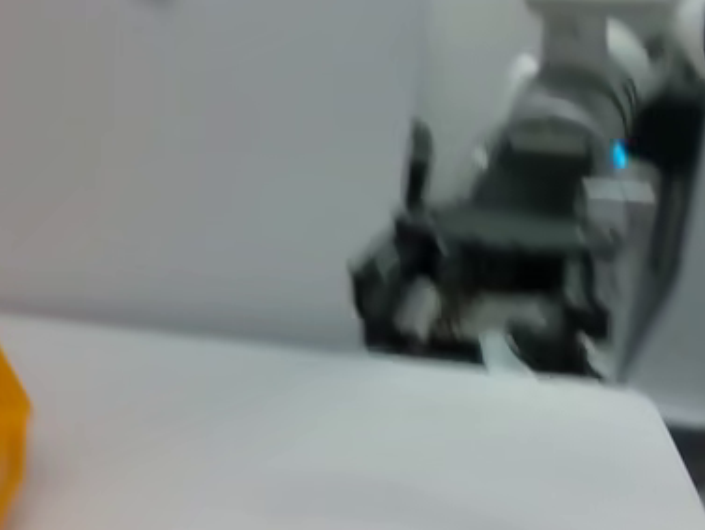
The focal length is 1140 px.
[request] Quick check: how far is point column 470, row 62 from point column 141, row 128 in meters?
[reply] 1.876
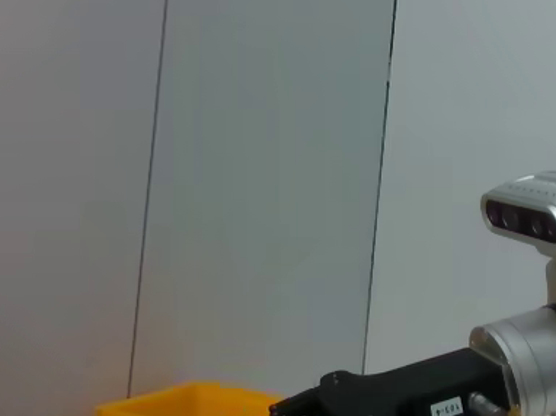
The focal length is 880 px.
[request] Quick check: how far is point column 140, row 40 from point column 122, row 217 in meters?
[reply] 0.135
